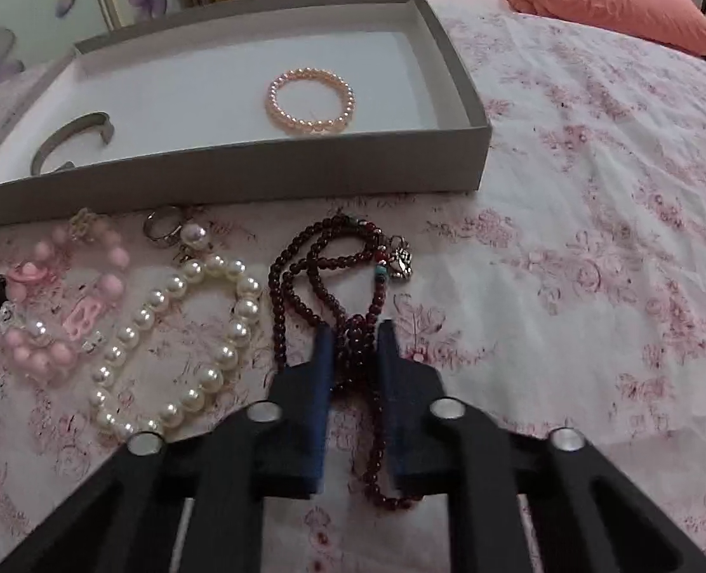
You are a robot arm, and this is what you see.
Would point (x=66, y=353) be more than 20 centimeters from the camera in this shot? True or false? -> false
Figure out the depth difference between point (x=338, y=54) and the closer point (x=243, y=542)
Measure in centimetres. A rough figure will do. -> My estimate is 19 centimeters.
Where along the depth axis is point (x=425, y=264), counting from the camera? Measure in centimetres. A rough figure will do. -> Estimated at 15 centimeters.
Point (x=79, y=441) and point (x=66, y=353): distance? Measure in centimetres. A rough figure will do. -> Roughly 4 centimeters in a straight line.
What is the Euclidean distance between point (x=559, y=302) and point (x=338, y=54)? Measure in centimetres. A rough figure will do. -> 22 centimeters
